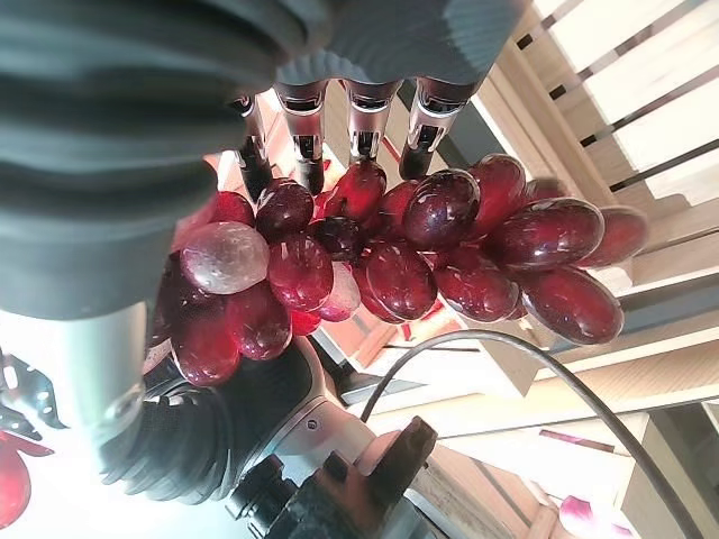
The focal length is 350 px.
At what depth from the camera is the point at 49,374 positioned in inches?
2.80

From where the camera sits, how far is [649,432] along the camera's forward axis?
17.18 inches

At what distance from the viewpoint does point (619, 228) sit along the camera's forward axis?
11.9cm

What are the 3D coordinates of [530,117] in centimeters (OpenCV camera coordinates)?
(24.5, -22.0, 46.1)

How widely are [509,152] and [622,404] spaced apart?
325 millimetres

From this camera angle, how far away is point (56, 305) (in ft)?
0.181

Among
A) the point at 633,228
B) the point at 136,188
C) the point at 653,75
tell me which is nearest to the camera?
the point at 136,188

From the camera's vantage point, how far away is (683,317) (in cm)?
39.8

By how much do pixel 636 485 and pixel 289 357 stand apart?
47.5 centimetres

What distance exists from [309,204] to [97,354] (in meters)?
0.087

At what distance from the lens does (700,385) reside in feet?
1.238

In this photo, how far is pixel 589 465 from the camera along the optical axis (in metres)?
0.450

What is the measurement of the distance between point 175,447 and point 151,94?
13.6 cm

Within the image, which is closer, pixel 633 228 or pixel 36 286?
pixel 36 286

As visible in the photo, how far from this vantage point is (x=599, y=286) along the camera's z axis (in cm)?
10.5

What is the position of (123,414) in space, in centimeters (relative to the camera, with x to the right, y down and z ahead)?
(-5.8, 3.4, 9.6)

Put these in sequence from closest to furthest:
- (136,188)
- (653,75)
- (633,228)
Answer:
(136,188), (633,228), (653,75)

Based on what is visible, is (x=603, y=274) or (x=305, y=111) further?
(x=603, y=274)

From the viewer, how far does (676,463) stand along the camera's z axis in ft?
1.495

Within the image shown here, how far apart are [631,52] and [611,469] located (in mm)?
476

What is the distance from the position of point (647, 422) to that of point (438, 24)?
0.564m

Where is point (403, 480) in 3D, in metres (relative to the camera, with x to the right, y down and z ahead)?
(0.023, 0.072, 0.134)
